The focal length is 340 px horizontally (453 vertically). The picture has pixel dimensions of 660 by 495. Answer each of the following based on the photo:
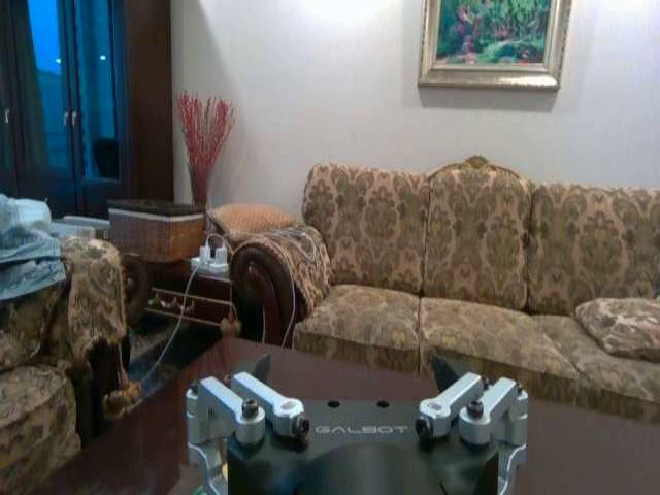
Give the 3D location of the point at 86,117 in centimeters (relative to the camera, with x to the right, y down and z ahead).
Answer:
(-167.0, -68.2, 223.7)

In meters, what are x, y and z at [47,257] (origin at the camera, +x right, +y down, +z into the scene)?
(-0.878, 0.013, 1.017)

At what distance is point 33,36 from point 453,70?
2.793 m

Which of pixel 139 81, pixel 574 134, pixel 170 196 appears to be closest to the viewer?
pixel 574 134

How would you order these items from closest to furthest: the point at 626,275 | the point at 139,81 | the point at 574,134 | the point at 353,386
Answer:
the point at 353,386
the point at 626,275
the point at 574,134
the point at 139,81

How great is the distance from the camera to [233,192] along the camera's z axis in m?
2.461

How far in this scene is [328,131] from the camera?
2.260 meters

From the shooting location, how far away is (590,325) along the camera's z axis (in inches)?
57.20

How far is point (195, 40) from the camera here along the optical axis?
240.6 cm

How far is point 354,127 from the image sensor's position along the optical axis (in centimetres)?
221.8

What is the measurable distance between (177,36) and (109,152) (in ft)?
2.618

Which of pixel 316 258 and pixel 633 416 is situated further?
pixel 316 258

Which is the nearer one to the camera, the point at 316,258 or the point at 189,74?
the point at 316,258

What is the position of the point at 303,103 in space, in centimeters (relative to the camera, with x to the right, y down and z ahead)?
(-20.2, -75.8, 227.5)

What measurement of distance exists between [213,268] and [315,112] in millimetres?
1083

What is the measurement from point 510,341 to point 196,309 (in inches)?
56.74

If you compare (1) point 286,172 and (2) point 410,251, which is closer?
(2) point 410,251

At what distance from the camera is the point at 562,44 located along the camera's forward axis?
1.880m

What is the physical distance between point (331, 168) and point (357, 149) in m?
0.302

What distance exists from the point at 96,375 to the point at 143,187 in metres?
1.512

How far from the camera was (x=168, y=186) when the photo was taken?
2.515 meters

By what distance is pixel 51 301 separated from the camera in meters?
0.998

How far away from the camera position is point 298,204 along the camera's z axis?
7.747ft
